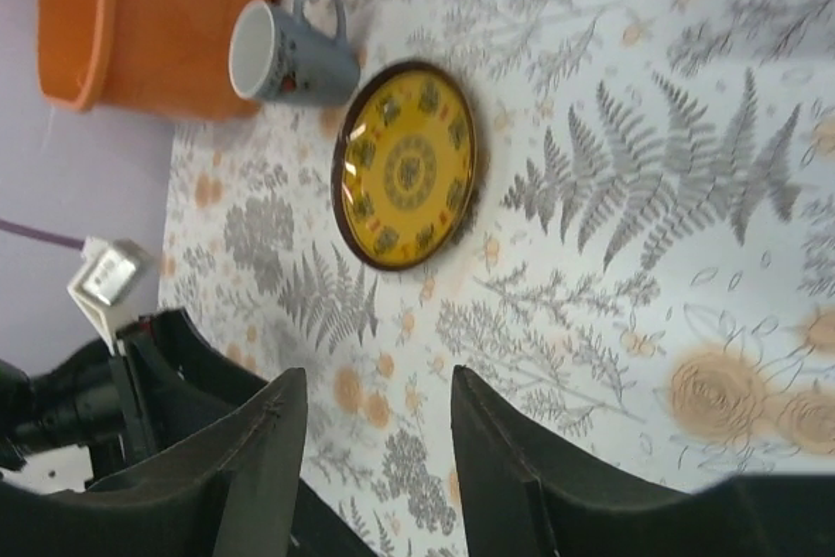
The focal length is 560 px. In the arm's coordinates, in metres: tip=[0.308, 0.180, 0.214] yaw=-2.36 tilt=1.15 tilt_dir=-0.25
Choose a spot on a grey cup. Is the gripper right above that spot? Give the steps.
Grey cup: at (287, 50)
Going straight down, the gripper lands at: (674, 353)
Error right in the image: about -0.228 m
Error up in the image: about 0.211 m
Image right, in the arm's axes = (cos(yaw), sin(yaw)) = (cos(-2.36), sin(-2.36)) = (-0.710, -0.704)
Image up, in the arm's axes = (-sin(yaw), cos(yaw)) = (0.704, -0.710)
Move = error right * image right + error up * image up = -0.228 * (-0.710, -0.704) + 0.211 * (0.704, -0.710) = (0.310, 0.011) m
Target = tip + move = (0.308, 0.180) + (0.310, 0.011) = (0.618, 0.191) m
Length of the move = sqrt(0.310^2 + 0.011^2) = 0.310 m
Lined up (within 0.02 m)? 0.310 >= 0.02, so no
